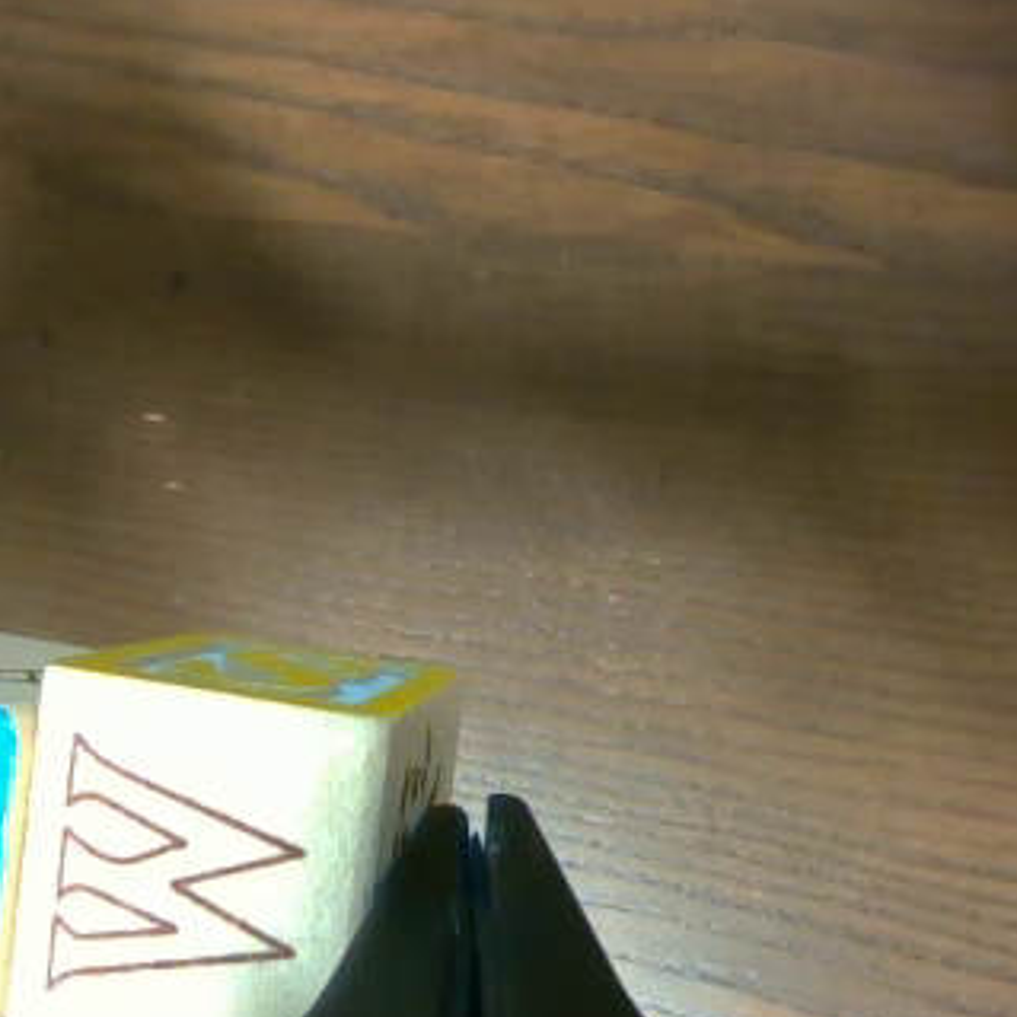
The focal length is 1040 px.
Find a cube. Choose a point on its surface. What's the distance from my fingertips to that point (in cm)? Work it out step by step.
Where the fingertips would meet: pixel (444, 888), depth ≈ 9.5 cm
Cube: pixel (247, 763), depth ≈ 8.2 cm
Forward = object depth − fingertip depth = 8.2 − 9.5 = -1.3 cm
Right of the fingertips ≈ -1.6 cm
Down from the fingertips ≈ -1.5 cm
Straight-line distance = √(forward² + right² + down²) = √((-1.3)² + (-1.6)² + (-1.5)²) = 2.5 cm
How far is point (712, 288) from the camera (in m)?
0.225
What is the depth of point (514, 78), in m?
0.242
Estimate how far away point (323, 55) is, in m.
0.253
